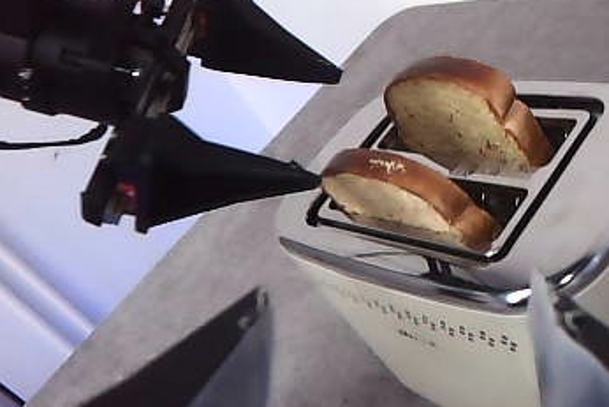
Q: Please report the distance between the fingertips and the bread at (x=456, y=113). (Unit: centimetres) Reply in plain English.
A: From the end effector fingertips to the bread at (x=456, y=113) it is 32.7 centimeters.
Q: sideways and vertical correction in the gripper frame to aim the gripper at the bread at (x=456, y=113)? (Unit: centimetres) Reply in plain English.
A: The in-plane displacement from the gripper axis to the bread at (x=456, y=113) amounts to 3.0 centimeters right and 7.0 centimeters down.
